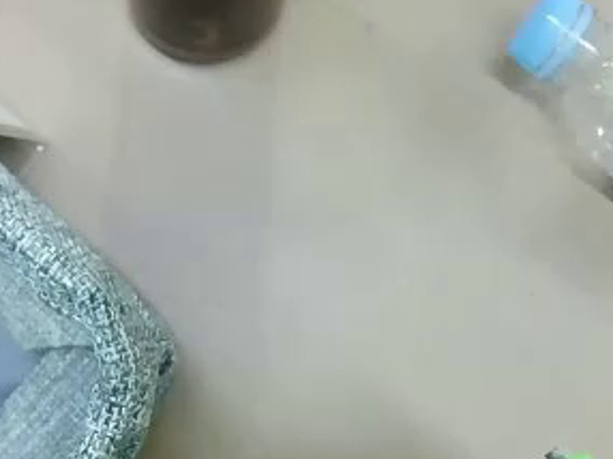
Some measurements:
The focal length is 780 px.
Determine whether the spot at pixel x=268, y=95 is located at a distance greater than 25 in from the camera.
No.
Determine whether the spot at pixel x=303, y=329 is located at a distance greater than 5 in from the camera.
Yes.
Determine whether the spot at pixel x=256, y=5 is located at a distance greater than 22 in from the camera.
No.
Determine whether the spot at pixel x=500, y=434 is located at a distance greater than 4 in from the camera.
Yes.
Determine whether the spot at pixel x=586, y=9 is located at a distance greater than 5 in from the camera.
Yes.
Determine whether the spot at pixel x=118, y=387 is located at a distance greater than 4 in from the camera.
Yes.
